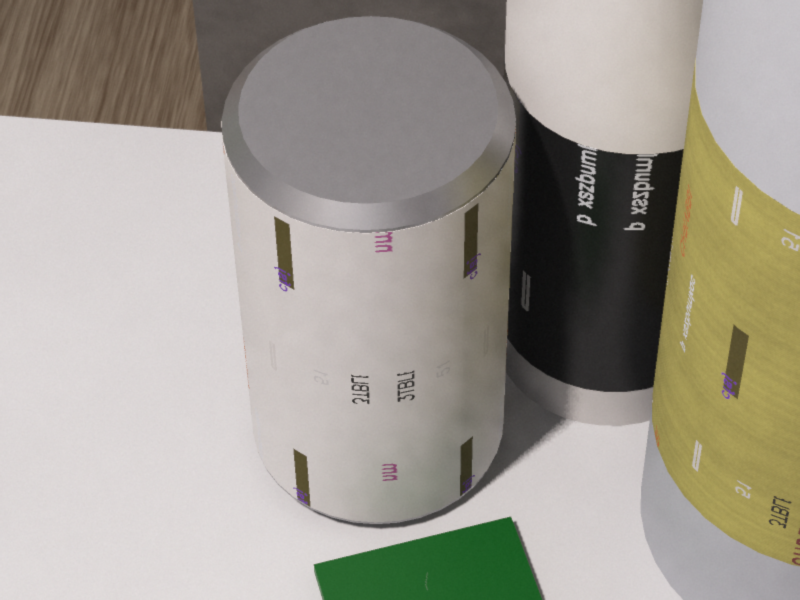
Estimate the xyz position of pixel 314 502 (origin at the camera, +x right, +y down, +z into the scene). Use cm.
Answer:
(-2.2, 5.1, 56.8)

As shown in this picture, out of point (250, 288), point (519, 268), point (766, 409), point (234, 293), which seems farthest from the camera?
point (234, 293)

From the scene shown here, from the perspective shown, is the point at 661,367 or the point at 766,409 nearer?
the point at 766,409

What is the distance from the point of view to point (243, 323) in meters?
0.544

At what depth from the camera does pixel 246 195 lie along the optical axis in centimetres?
49.2

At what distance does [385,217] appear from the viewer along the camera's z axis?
48.0cm

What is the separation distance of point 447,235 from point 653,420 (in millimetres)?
85

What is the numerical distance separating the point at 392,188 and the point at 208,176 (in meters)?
0.177

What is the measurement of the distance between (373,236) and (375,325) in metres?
0.031

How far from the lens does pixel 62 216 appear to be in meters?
0.641

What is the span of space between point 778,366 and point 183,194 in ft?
0.761

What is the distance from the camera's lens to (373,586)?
55.7cm

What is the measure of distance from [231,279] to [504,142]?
152 millimetres

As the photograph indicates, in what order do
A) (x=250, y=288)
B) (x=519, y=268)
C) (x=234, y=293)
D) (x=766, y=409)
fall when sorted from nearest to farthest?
1. (x=766, y=409)
2. (x=250, y=288)
3. (x=519, y=268)
4. (x=234, y=293)

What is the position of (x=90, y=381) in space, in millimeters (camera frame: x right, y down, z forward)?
(-84, 22, 604)

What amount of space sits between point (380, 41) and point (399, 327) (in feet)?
0.215

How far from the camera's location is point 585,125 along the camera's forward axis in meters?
0.508

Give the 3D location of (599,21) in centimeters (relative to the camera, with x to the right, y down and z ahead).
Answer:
(4.4, -6.1, 49.2)

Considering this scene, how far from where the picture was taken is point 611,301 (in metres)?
0.552

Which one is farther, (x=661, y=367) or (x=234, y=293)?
(x=234, y=293)

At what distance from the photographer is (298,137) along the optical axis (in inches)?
19.39

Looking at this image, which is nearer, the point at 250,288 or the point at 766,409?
the point at 766,409

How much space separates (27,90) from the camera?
1.954 metres
